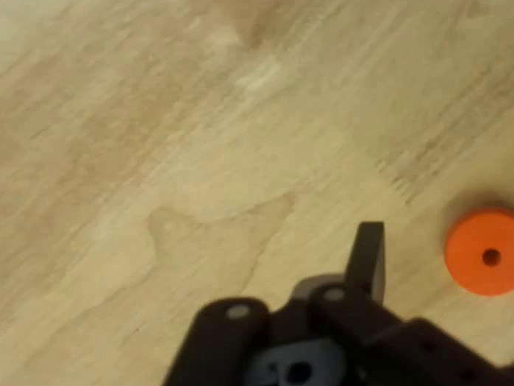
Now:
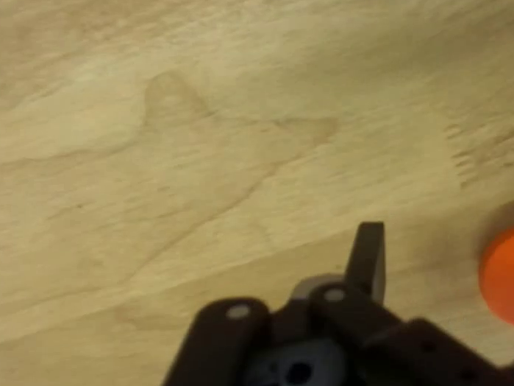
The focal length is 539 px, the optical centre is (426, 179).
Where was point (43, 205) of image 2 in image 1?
[111, 339]
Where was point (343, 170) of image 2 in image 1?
[314, 228]
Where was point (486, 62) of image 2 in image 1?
[384, 104]
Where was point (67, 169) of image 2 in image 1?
[118, 306]
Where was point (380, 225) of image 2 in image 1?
on the gripper
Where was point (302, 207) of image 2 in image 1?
[296, 267]
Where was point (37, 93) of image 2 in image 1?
[75, 259]
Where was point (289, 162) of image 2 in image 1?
[272, 237]
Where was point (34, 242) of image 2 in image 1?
[117, 369]
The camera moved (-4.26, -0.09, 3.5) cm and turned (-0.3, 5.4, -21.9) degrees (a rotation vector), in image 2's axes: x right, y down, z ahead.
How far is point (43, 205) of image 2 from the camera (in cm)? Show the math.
In image 1: (111, 339)
Lens distortion: small
Without the rotation = (111, 339) rotated by (0.3, -5.4, 21.9) degrees = (0, 199)
Disparity in x = 0 - 43 = -43 px
Pixels from centre = 0 - 426 = -426 px
Depth = (focal length * move right - pixels from centre * move ahead) / disparity = (539 * (-4.26) - (-426) * 3.5) / (-43) = (-2296.14 - (-1491)) / (-43) = -805.14 / (-43) = 18.7 cm
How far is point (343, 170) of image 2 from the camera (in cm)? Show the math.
In image 1: (314, 228)
Lens distortion: small
Without the rotation = (314, 228) rotated by (0.3, -5.4, 21.9) degrees = (251, 170)
Disparity in x = 251 - 343 = -92 px
Pixels from centre = 251 - 426 = -175 px
Depth = (focal length * move right - pixels from centre * move ahead) / disparity = (539 * (-4.26) - (-175) * 3.5) / (-92) = (-2296.14 - (-612.5)) / (-92) = -1683.64 / (-92) = 18.3 cm
